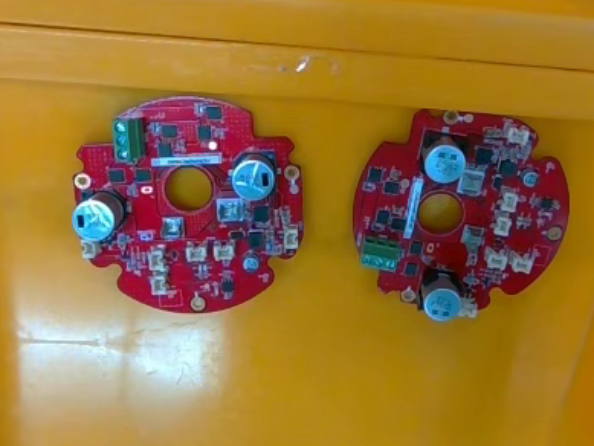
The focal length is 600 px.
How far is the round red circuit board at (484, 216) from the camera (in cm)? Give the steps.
Real span ≈ 9.0 cm
Edge pixels: (355, 207), (565, 223)
Span in pixels = √((565 − 355)² + (223 − 207)²) = 211 px
Distance = focal length × real span / span in pixels = 600 × 9.0 / 211 = 25.6 cm
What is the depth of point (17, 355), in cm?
27.9
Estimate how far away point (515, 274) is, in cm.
26.2
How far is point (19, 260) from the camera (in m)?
0.26
